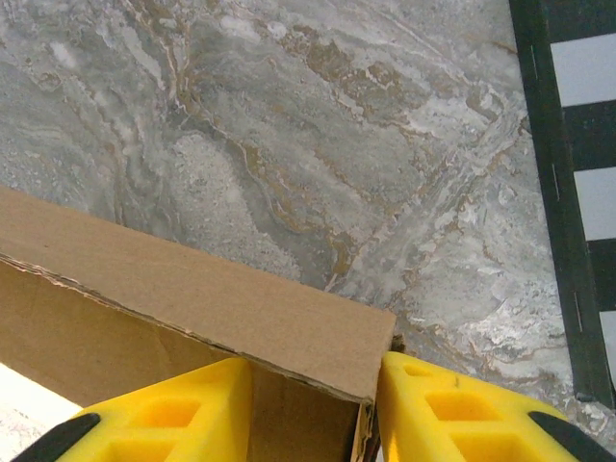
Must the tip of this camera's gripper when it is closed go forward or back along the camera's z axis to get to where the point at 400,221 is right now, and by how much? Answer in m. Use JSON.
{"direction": "forward", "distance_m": 0.171}

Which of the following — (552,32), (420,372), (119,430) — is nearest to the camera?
(119,430)

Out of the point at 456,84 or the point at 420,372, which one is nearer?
the point at 420,372

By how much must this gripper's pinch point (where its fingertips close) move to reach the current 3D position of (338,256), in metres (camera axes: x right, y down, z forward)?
(0.020, -0.018, 0.175)

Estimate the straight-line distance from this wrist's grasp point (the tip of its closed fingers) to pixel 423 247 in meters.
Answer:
0.19

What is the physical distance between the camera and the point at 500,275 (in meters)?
0.25

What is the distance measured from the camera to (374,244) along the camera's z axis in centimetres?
26.5

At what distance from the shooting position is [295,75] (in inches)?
11.33

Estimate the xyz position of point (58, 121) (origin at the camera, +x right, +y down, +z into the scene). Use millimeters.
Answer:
(-211, -92, 313)

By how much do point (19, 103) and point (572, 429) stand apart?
41.7 cm

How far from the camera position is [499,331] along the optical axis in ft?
0.81

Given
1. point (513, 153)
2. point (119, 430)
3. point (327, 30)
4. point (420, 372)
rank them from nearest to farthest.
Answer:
point (119, 430)
point (420, 372)
point (513, 153)
point (327, 30)

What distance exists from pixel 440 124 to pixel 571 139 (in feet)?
0.27

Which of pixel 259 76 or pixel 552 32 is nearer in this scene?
pixel 552 32

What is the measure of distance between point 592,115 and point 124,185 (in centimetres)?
32.3

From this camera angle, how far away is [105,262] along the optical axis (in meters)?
0.10

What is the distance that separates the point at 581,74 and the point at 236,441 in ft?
0.86

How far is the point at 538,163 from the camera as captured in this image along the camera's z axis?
253 millimetres

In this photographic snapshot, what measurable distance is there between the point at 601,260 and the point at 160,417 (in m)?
0.23

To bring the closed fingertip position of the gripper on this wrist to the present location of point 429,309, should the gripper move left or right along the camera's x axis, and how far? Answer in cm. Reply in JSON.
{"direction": "right", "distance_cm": 8.1}

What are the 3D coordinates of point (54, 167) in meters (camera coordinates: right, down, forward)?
(-0.212, -0.053, 0.309)

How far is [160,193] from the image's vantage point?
0.29 metres

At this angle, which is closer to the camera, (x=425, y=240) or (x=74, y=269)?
(x=74, y=269)

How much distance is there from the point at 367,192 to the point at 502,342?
0.442ft

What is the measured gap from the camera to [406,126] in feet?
0.89

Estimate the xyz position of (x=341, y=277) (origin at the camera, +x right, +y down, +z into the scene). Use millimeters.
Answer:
(23, 33, 266)

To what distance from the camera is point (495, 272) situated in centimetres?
25.2
